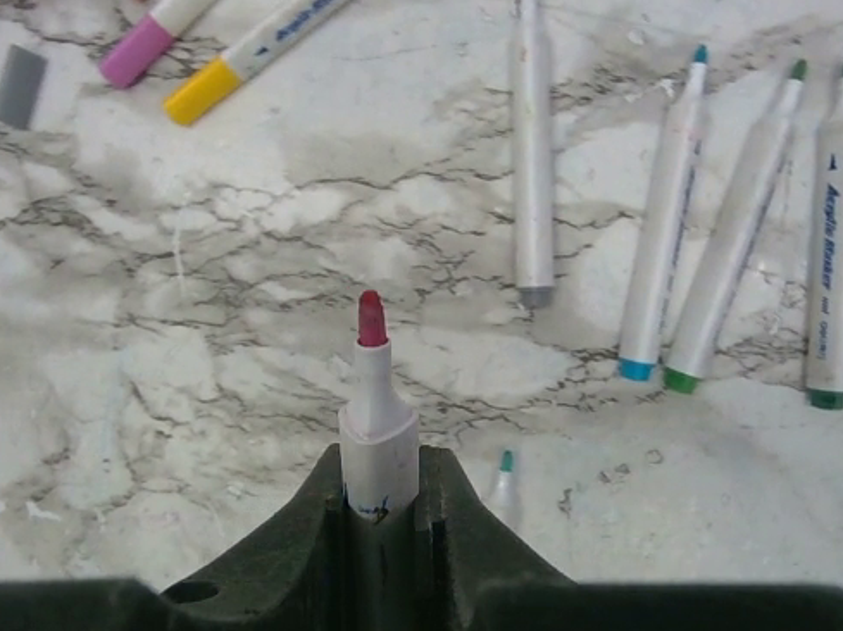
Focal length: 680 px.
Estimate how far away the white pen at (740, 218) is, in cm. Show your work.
True size ≈ 11.2 cm
Endpoints: (676, 391), (799, 61)
Apparent size = √((799 - 676)² + (391 - 61)²) = 352 px
Distance from the camera = focal length × true size / apparent size = 680 × 11.2 / 352 = 21.6 cm
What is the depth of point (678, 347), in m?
0.229
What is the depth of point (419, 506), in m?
0.107
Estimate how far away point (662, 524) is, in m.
0.246
